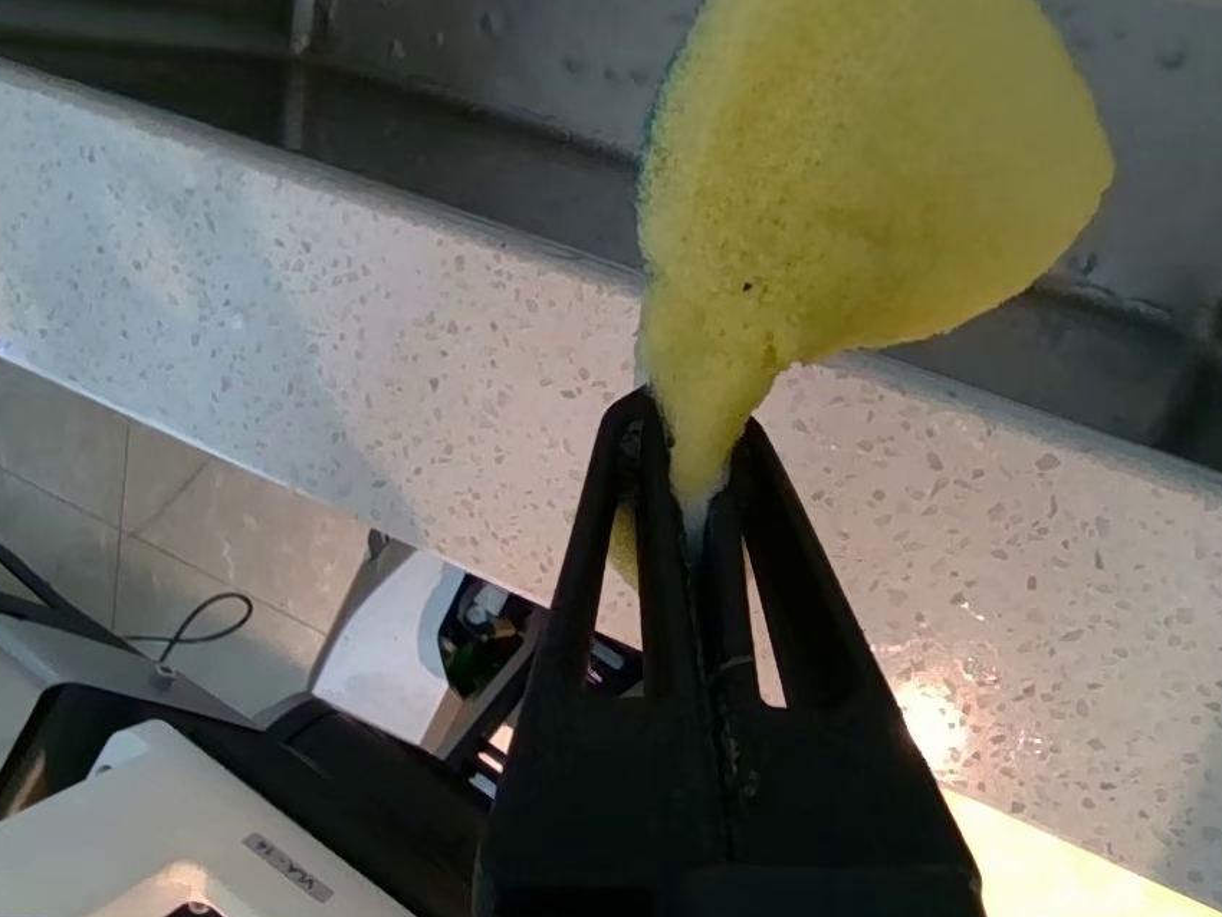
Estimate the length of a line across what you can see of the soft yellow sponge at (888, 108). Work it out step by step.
Physical size ≈ 5.4 cm
Opposite edges: (648, 268), (1038, 9)
Size in pixels = √((1038 - 648)² + (268 - 9)²) = 468 px
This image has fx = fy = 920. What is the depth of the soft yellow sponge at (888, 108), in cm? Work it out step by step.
Depth = focal length × physical size / size in pixels = 920 × 5.4 / 468 = 10.6 cm
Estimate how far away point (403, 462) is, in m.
0.287
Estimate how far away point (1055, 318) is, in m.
0.385
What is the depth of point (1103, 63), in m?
0.374
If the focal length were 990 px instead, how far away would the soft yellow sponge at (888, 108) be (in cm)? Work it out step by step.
Depth = focal length × physical size / size in pixels = 990 × 5.4 / 468 = 11.4 cm
